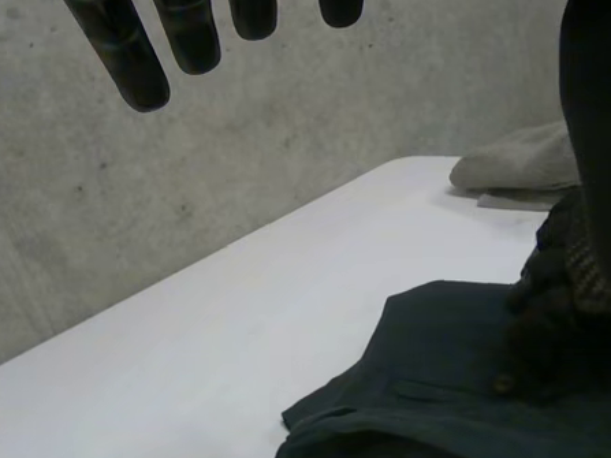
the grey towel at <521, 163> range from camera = 24 inches
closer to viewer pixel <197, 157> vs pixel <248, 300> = pixel <248, 300>
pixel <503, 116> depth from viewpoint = 49 inches
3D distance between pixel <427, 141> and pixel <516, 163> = 19 inches
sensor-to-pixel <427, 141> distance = 42 inches
